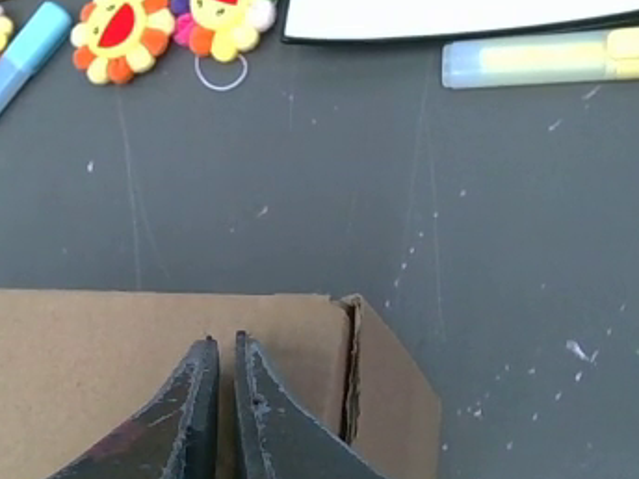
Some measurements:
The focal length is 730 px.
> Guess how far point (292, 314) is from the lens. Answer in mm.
roughly 161 millimetres
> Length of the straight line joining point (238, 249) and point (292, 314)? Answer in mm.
roughly 211 millimetres
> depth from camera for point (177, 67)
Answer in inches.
roughly 16.4 inches
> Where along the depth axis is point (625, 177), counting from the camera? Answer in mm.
roughly 334 millimetres
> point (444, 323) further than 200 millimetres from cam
yes
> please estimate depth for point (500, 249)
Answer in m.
roughly 0.337 metres
